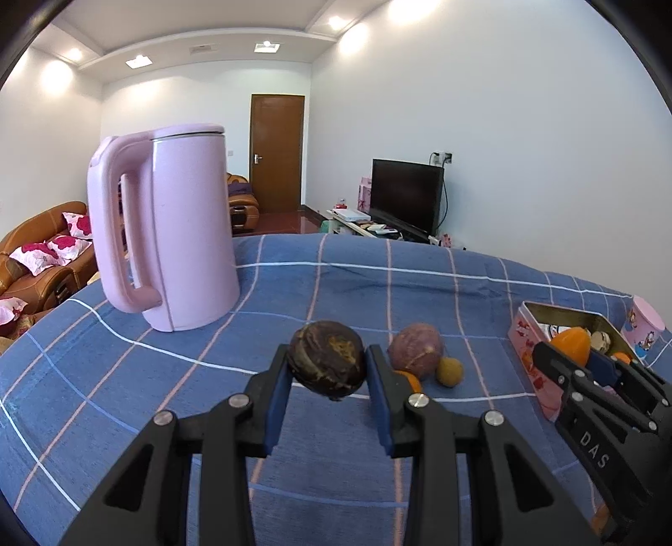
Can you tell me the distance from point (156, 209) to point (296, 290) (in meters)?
0.20

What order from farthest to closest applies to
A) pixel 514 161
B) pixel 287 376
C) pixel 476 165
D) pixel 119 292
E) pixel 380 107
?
pixel 380 107 → pixel 476 165 → pixel 514 161 → pixel 119 292 → pixel 287 376

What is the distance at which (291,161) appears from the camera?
12.772 feet

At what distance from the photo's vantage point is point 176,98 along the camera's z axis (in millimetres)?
2655

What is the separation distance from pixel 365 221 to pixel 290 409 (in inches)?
78.93

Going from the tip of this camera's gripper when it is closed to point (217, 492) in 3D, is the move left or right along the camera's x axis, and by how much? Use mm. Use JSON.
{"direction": "left", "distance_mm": 24}

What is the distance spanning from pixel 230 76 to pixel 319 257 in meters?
4.42

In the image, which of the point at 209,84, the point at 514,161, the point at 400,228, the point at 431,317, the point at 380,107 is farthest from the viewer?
the point at 209,84

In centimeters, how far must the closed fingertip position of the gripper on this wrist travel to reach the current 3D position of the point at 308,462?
8.2

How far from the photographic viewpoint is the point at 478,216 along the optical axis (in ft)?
4.22

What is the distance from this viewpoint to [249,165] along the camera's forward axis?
144.36 inches

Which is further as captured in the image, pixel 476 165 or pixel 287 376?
pixel 476 165

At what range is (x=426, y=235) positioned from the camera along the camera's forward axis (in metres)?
1.52

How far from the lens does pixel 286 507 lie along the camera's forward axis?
109 millimetres

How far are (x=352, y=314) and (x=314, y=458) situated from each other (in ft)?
0.58

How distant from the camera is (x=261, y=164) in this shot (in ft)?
12.25

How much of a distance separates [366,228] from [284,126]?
9.646 feet

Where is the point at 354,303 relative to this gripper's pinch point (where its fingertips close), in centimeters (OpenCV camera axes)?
(3.2, -1.6, 17.8)

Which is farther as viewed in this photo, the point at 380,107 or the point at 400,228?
the point at 380,107

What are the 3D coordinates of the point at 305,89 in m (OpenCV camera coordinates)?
(-0.381, -3.333, 3.378)

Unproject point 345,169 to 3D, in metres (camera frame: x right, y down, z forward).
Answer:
(0.194, -1.368, 2.753)

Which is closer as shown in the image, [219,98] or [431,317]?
[431,317]

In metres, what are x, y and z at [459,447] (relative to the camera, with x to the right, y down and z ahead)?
(0.041, 0.050, 0.061)

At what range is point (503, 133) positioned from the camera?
3.175ft

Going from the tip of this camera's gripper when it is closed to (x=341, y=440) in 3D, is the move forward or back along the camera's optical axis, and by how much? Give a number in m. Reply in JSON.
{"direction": "forward", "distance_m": 0.028}

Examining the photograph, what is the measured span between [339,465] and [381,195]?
6.628 ft

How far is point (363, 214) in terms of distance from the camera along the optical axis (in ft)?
7.04
